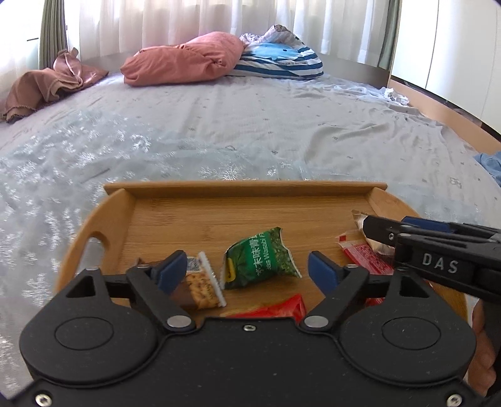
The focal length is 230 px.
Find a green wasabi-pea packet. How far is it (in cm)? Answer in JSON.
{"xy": [259, 260], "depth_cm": 18.0}
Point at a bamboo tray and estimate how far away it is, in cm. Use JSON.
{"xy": [244, 213], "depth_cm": 25.7}
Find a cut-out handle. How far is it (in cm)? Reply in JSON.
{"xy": [93, 247], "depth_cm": 18.9}
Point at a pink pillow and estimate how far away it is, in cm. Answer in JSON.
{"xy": [185, 59], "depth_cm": 77.2}
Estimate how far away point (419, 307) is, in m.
0.055
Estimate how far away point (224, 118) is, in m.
0.519
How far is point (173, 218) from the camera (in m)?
0.240
